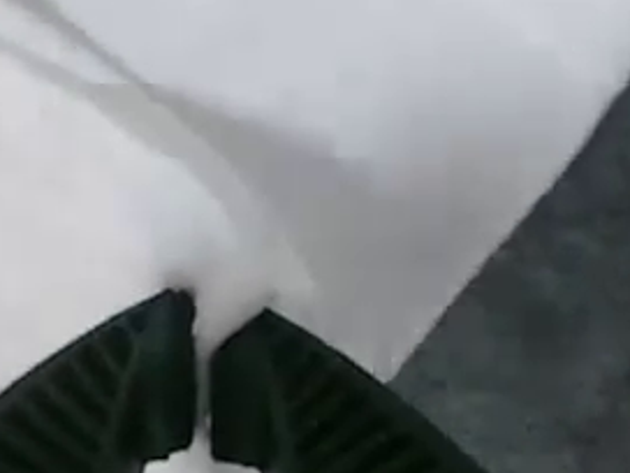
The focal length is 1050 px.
### Estimate how far from the lens the spot at pixel (577, 10) is. (Unit: cm)
13.0 centimeters

### Compute the depth difference, the spot at pixel (614, 369) minus the spot at pixel (350, 8). (Unit: cm)
3.1 centimeters

### Next: the spot at pixel (445, 302) or the spot at pixel (225, 26), which is closer to the camera?
the spot at pixel (225, 26)

